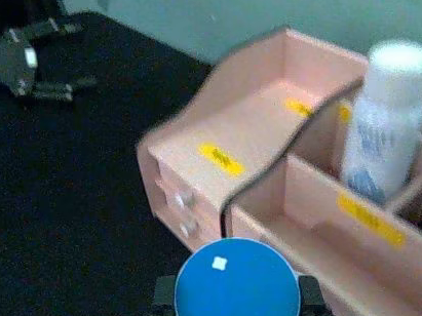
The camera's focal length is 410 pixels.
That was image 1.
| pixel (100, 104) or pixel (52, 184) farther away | pixel (100, 104) |
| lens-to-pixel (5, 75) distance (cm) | 38.3 |
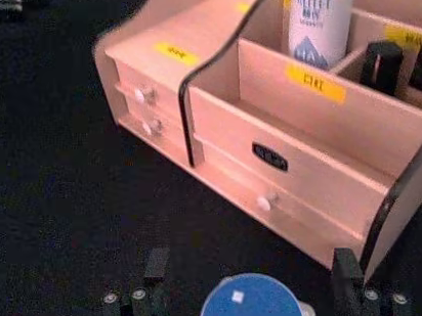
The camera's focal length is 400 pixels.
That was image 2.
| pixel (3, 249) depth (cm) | 32.5 |
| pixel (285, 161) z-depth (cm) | 26.4 |
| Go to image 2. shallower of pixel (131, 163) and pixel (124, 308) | pixel (124, 308) |
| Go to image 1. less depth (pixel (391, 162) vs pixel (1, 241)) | pixel (391, 162) |
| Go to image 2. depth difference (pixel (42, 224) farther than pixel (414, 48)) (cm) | 6.5 |
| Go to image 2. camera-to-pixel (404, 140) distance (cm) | 25.5 |
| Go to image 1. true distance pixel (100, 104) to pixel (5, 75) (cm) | 20.3 |
